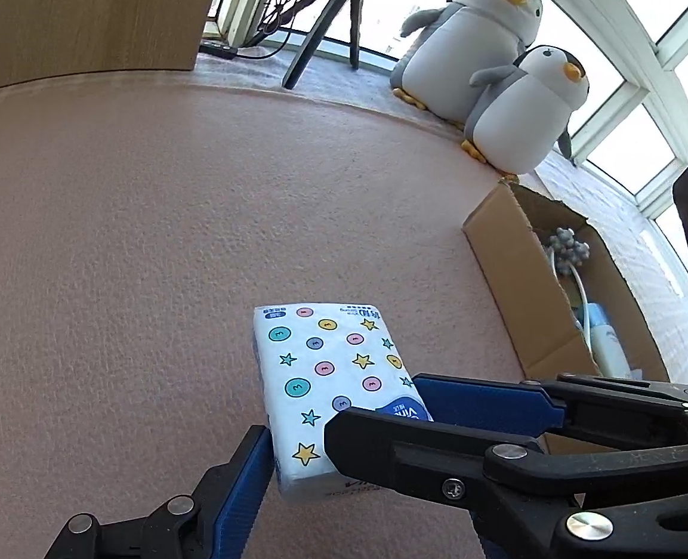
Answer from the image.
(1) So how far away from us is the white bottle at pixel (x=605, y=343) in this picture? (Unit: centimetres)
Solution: 29 cm.
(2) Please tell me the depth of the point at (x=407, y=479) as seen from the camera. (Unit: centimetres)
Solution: 7 cm.
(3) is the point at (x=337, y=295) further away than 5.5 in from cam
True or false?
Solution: True.
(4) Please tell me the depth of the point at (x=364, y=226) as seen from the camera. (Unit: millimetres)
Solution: 282 mm.
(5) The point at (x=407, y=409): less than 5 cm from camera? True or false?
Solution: False.
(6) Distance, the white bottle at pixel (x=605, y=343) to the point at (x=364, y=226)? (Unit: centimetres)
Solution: 25 cm.
